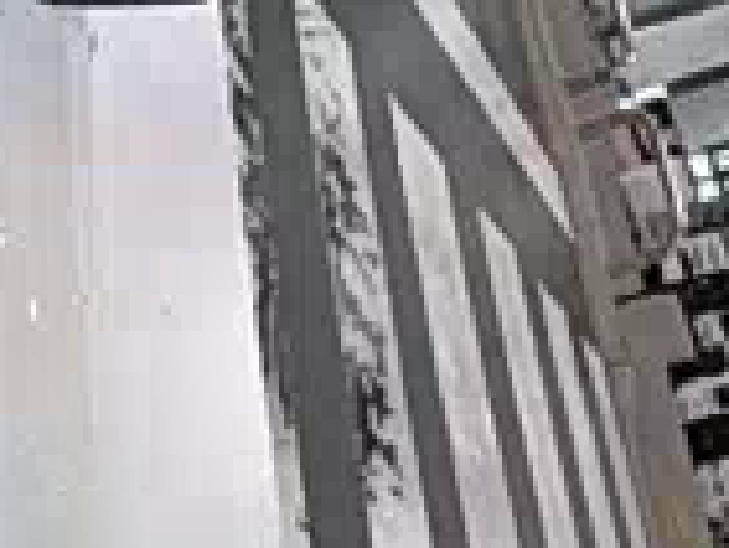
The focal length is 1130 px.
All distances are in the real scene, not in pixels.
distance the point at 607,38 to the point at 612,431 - 8.1ft
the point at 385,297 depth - 10.9ft
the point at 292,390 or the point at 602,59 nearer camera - the point at 292,390
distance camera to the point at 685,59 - 22.5ft
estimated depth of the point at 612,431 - 21.0ft
